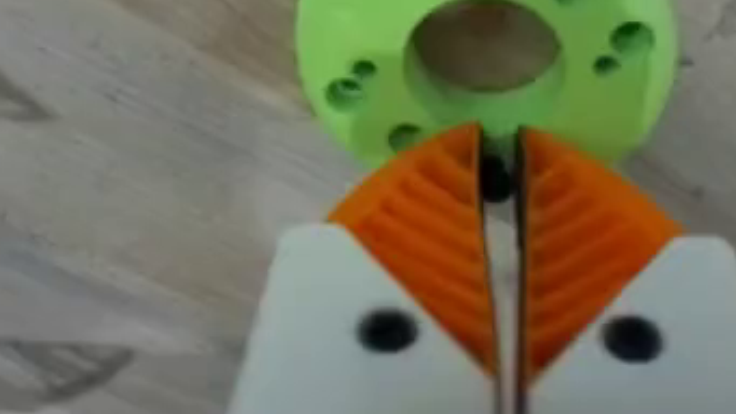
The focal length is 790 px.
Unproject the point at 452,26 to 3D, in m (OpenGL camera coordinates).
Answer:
(0.022, 0.047, -0.201)

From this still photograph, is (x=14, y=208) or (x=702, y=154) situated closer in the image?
(x=702, y=154)

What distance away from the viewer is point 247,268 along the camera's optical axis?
0.890 ft

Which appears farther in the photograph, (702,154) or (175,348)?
(175,348)

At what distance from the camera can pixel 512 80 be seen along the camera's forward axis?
8.19 inches

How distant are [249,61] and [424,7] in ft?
0.181

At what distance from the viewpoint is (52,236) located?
0.899 ft

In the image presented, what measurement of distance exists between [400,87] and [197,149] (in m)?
0.068

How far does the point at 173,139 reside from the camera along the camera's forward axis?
0.240m

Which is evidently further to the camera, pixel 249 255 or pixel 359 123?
pixel 249 255

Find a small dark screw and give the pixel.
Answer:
[495, 177]

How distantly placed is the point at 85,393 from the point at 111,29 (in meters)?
0.167

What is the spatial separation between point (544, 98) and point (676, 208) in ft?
0.206

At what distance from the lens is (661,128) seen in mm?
213

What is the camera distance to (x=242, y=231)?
26.1 centimetres

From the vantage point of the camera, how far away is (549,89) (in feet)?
0.656

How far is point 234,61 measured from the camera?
0.219 meters

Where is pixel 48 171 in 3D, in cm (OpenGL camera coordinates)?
(-9.5, 1.2, -25.5)
